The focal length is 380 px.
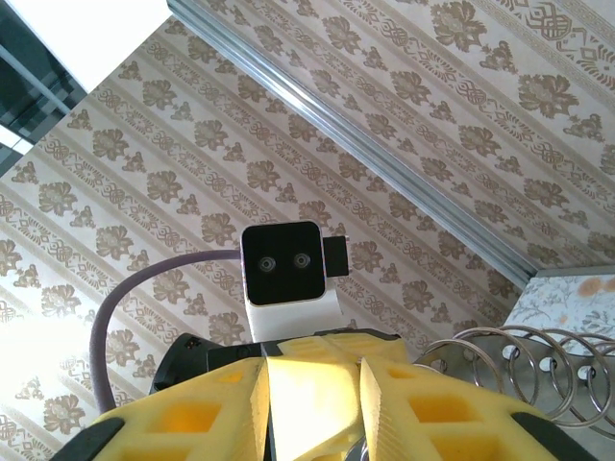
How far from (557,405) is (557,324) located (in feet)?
0.52

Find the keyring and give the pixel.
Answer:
(519,370)

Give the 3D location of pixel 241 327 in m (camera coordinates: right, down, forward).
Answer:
(-0.132, 0.189, 0.723)

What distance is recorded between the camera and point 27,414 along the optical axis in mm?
649

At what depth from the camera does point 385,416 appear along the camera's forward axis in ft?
0.22

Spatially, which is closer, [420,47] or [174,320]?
[420,47]

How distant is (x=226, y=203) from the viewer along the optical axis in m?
0.76

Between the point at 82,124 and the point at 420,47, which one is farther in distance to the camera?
the point at 82,124

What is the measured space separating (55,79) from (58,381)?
2492mm

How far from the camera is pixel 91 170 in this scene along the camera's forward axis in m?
0.72

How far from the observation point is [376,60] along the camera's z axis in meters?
0.58

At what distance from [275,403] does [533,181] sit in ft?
1.98

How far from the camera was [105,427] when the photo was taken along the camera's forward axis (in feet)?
0.20

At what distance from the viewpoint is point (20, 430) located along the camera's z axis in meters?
0.65

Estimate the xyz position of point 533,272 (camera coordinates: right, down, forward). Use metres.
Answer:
(0.472, 0.089, 0.787)

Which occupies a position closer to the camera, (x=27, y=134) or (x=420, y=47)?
(x=420, y=47)

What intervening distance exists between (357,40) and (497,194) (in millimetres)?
360

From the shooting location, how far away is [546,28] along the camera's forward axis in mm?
388
